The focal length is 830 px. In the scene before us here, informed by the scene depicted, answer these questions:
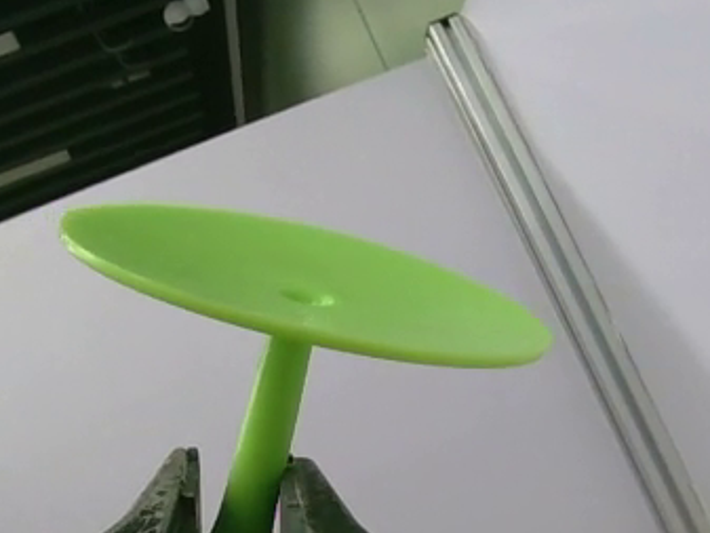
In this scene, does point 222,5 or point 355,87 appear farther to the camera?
point 222,5

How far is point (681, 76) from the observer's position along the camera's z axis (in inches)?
21.34

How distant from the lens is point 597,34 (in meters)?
0.61

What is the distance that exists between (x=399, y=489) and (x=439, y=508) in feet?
0.12

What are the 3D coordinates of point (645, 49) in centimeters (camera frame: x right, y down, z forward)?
(18.4, -13.7, 56.6)

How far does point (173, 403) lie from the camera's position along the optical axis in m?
0.71

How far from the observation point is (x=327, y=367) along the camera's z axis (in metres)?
0.73

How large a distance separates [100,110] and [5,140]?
1.072 feet

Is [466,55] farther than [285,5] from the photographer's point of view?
No

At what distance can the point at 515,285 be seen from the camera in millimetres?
759

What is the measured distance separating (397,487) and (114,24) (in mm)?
2104

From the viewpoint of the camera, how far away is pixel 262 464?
0.13 metres

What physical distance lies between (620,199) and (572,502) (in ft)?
0.84

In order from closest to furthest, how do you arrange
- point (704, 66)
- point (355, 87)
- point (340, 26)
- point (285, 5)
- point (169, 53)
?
1. point (704, 66)
2. point (355, 87)
3. point (340, 26)
4. point (285, 5)
5. point (169, 53)

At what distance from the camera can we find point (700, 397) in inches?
25.32

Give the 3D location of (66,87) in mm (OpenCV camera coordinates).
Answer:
(-909, -562, 2586)

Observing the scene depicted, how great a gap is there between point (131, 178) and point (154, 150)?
95.95 inches

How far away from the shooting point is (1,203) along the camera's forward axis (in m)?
2.99

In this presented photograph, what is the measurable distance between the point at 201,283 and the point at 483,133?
674mm

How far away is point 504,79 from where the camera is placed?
2.518ft

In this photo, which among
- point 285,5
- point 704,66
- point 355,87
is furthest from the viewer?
point 285,5

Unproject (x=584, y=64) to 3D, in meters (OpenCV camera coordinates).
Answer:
(0.165, -0.145, 0.638)

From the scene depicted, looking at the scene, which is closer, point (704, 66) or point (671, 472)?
point (704, 66)
